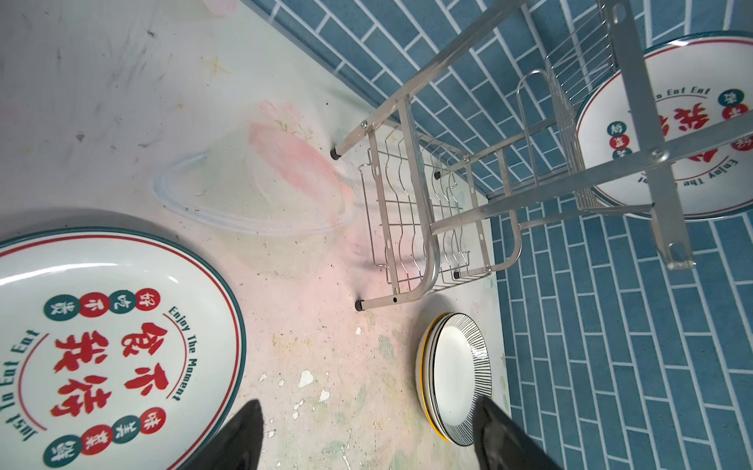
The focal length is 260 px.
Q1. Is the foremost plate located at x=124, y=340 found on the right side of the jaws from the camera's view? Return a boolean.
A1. False

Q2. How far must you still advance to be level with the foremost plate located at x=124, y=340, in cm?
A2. 10.3 cm.

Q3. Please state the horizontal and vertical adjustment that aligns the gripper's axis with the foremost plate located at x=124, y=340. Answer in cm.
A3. 20.3 cm left, 7.2 cm down.

